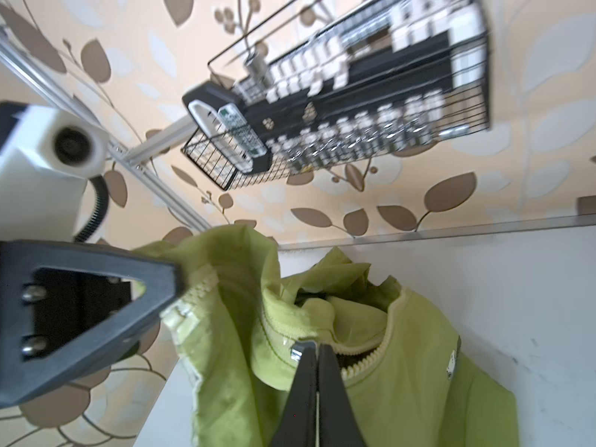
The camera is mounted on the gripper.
Depth to the spot at <268, 104>, please.

About 28.0 cm.

Where along the depth axis is the spot at <32, 147>, counting from the camera?

About 15.7 cm.

Seen from the camera, which is farther off, the spot at <403, 177> or the spot at <405, 97>?

The spot at <403, 177>.

I'm wondering how far the spot at <403, 177> is from the spot at <268, 104>.

About 31.8 cm.

How far is the spot at <405, 97> away from the spot at <32, 147>?

About 26.9 cm.

Which of the spot at <485, 273> and the spot at <234, 138> is the camera farther from?

The spot at <485, 273>.

The spot at <46, 174> is how far from the camera?

About 16.5 cm.

